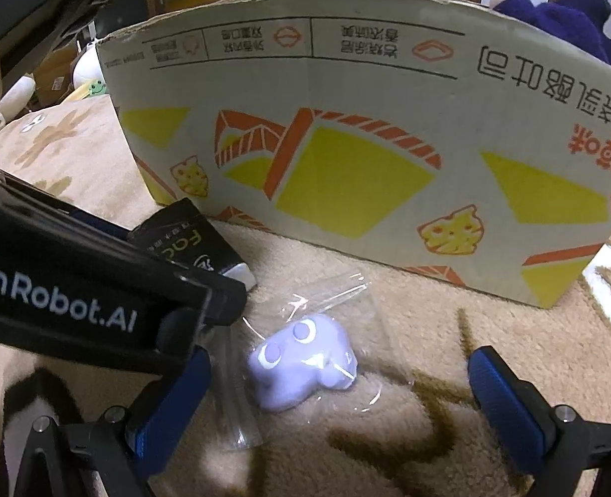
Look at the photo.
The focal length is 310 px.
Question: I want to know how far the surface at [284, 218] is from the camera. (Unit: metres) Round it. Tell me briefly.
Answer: The surface at [284, 218] lies at roughly 0.14 m from the camera.

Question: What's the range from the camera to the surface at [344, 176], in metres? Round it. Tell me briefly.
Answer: Looking through the camera, the surface at [344, 176] is about 0.11 m away.

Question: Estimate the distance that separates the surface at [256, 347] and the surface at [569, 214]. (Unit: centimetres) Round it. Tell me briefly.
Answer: The distance from the surface at [256, 347] to the surface at [569, 214] is 12 cm.

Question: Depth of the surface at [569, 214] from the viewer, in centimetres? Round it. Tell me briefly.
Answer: The camera is separated from the surface at [569, 214] by 7 cm.

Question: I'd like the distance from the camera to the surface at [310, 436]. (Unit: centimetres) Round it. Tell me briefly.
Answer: In camera coordinates, the surface at [310, 436] has a depth of 9 cm.

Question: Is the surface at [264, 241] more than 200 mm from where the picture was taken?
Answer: No

